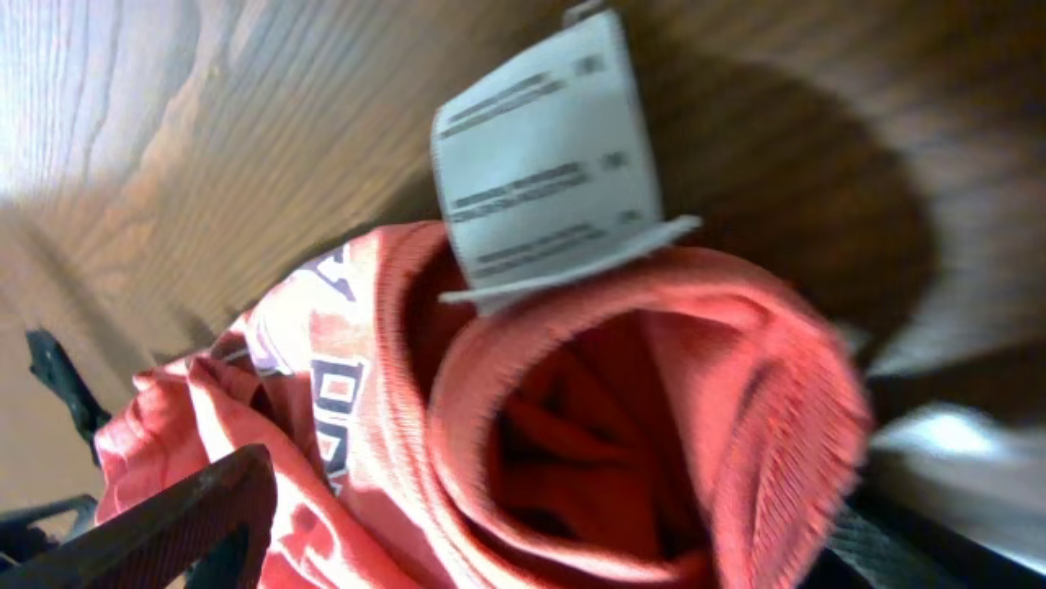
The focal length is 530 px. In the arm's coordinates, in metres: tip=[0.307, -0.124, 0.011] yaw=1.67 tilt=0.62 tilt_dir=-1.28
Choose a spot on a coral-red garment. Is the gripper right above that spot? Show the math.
Coral-red garment: pixel (600, 439)
Where the gripper would land: (517, 487)
Error right in the image ≈ 0.007 m
Error up in the image ≈ 0.000 m
Image right, in the arm's axes = (cos(yaw), sin(yaw)) = (cos(1.67), sin(1.67)) = (-0.099, 0.995)
Image up, in the arm's axes = (-sin(yaw), cos(yaw)) = (-0.995, -0.099)
Move = error right × image right + error up × image up = 0.007 × (-0.099, 0.995) + 0.000 × (-0.995, -0.099) = (-0.001, 0.007) m
Target = tip + move = (0.307, -0.124) + (-0.001, 0.007) = (0.306, -0.117) m
Distance to move = √((-0.001)² + 0.007²) = 0.007 m
Lined up (within 0.02 m)? 0.007 < 0.02, so yes
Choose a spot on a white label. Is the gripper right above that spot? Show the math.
White label: pixel (549, 203)
Where the gripper would land: (517, 487)
Error right in the image ≈ -0.004 m
Error up in the image ≈ 0.048 m
Image right, in the arm's axes = (cos(yaw), sin(yaw)) = (cos(1.67), sin(1.67)) = (-0.099, 0.995)
Image up, in the arm's axes = (-sin(yaw), cos(yaw)) = (-0.995, -0.099)
Move = error right × image right + error up × image up = -0.004 × (-0.099, 0.995) + 0.048 × (-0.995, -0.099) = (-0.047, -0.009) m
Target = tip + move = (0.307, -0.124) + (-0.047, -0.009) = (0.260, -0.133) m
Distance to move = √((-0.047)² + (-0.009)²) = 0.048 m
Lined up (within 0.02 m)? 0.048 ≥ 0.02, so no
